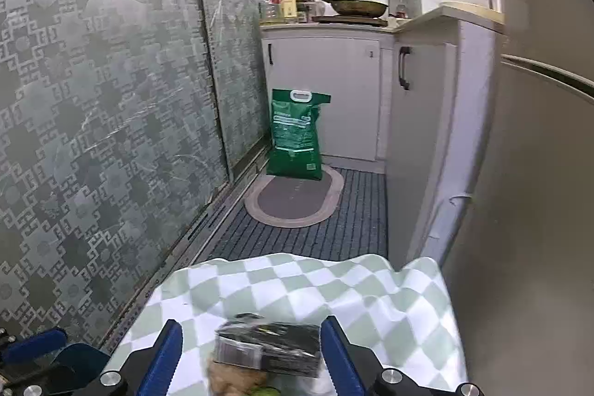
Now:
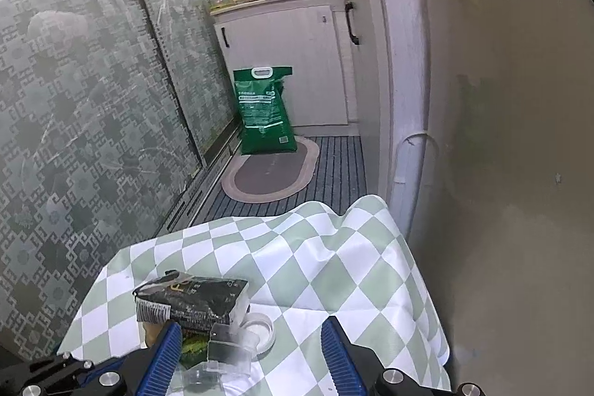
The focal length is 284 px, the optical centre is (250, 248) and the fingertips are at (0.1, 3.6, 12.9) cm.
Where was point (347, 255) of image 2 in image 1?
[414, 317]
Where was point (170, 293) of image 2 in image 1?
[258, 335]
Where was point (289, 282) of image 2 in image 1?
[360, 335]
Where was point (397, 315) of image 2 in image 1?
[451, 376]
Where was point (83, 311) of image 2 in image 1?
[134, 335]
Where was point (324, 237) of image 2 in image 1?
[391, 296]
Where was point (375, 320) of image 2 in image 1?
[434, 379]
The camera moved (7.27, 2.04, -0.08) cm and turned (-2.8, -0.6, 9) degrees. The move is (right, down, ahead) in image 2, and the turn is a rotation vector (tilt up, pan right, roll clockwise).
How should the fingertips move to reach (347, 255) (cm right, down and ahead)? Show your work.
Match in image 1: (414, 317)
Lens distortion: too large to triangulate
Depth ≈ 20.6 cm
Right of the camera ≈ 7.3 cm
Down from the camera ≈ 0.5 cm
Offset = (right, down, depth) − fingertips = (7.3, 0.5, 20.6) − (0.1, 3.6, 12.9) = (7.2, -3.1, 7.7) cm
Is that point where the fingertips would close? no
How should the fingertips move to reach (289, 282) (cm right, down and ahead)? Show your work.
Match in image 1: (360, 335)
Lens distortion: too large to triangulate
Depth ≈ 21.3 cm
Right of the camera = (x − centre x) × depth / focal length = (289 − 250) × 21.3 / 284 = 2.9 cm
Down from the camera = (y − centre y) × depth / focal length = (282 − 248) × 21.3 / 284 = 2.6 cm
Offset = (right, down, depth) − fingertips = (2.9, 2.6, 21.3) − (0.1, 3.6, 12.9) = (2.8, -1.0, 8.4) cm
Is that point where the fingertips would close? no
